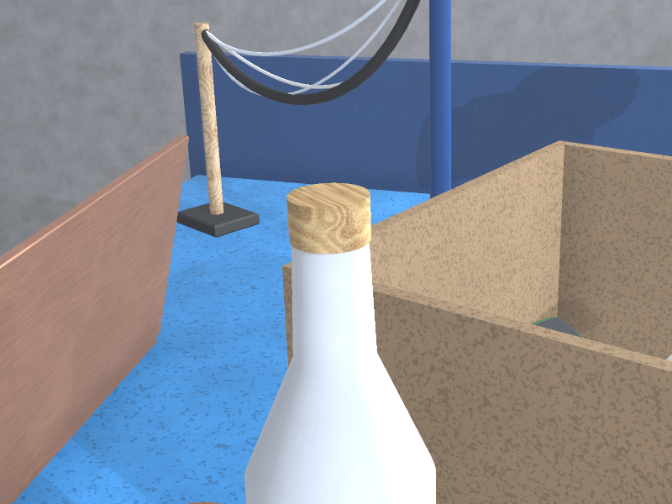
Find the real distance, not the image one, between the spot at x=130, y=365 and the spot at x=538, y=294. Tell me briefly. Best guess: 375 millimeters.
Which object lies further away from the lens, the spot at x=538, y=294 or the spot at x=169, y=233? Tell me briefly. Looks like the spot at x=169, y=233.
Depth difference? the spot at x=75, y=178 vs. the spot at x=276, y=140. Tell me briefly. 1857 millimeters, approximately.
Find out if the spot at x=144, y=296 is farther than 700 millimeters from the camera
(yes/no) yes
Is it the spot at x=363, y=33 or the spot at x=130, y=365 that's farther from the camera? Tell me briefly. The spot at x=363, y=33, I'd say.
